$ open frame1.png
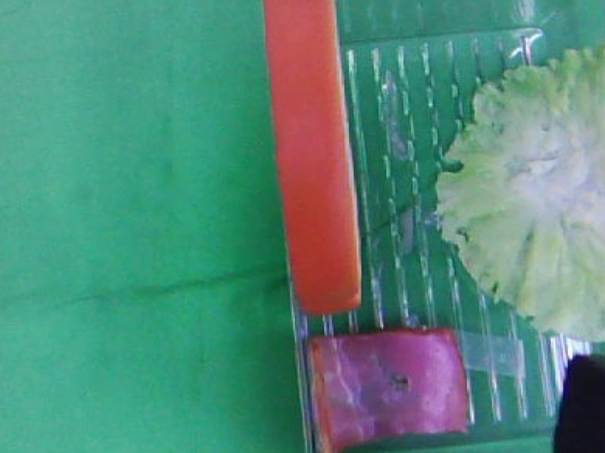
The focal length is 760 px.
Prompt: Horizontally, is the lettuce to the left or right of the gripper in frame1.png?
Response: Right.

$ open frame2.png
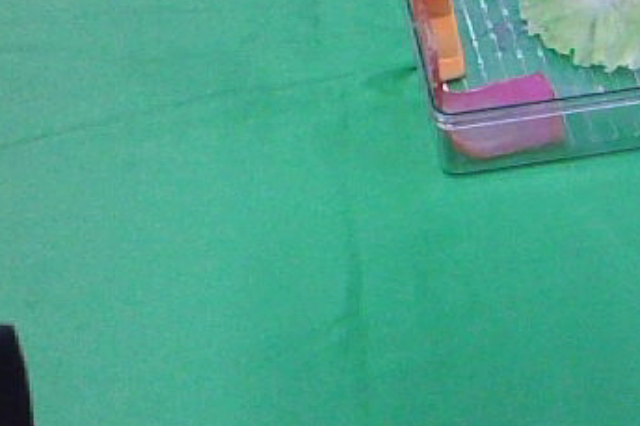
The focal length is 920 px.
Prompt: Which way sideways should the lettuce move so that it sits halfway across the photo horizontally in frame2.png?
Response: Left.

